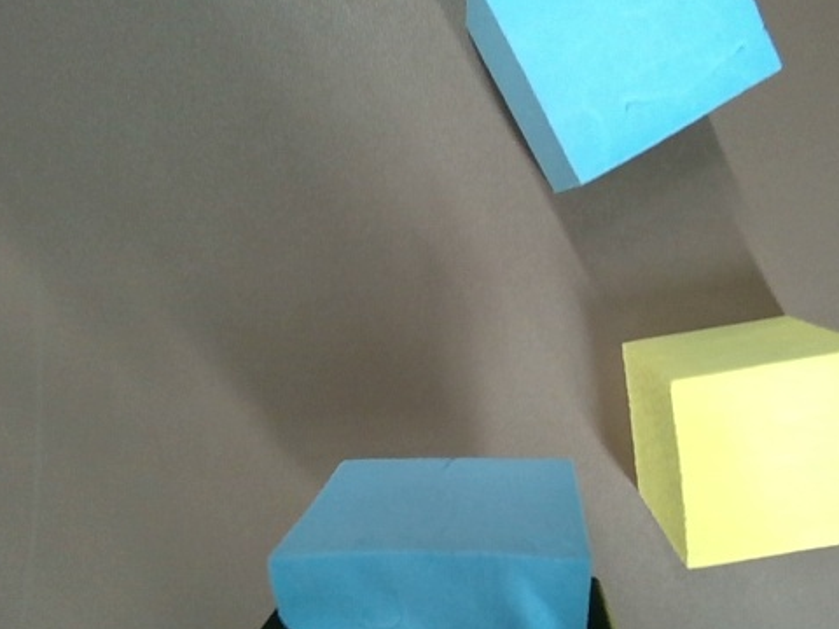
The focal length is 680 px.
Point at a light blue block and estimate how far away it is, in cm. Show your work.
Pixel: (432, 579)
Edge pixels: (287, 624), (584, 624)
Size in pixels = 584 - 287 = 297 px
Physical size ~ 5.7 cm
Depth = focal length * physical size / size in pixels = 680 * 5.7 / 297 = 13.1 cm
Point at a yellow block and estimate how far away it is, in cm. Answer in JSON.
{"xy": [757, 418], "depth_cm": 19.3}
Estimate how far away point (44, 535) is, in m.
0.26
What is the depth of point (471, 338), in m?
0.25
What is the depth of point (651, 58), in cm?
17.2
